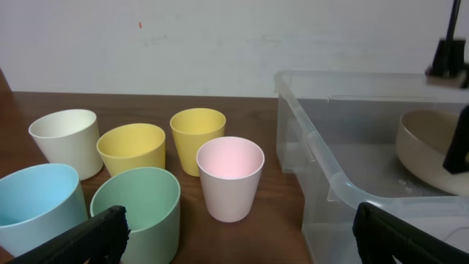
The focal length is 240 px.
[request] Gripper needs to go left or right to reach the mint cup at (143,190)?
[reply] left
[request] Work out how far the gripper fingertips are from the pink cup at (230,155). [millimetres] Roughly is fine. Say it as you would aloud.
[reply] two hundred nine millimetres
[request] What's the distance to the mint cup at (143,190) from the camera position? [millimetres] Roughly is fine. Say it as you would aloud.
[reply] two hundred fifty-three millimetres
